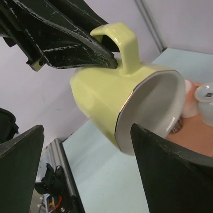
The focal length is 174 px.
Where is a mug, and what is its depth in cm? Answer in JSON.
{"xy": [104, 95], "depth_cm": 14.2}
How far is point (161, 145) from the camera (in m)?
0.093
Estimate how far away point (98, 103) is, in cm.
14.8
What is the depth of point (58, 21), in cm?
14.6
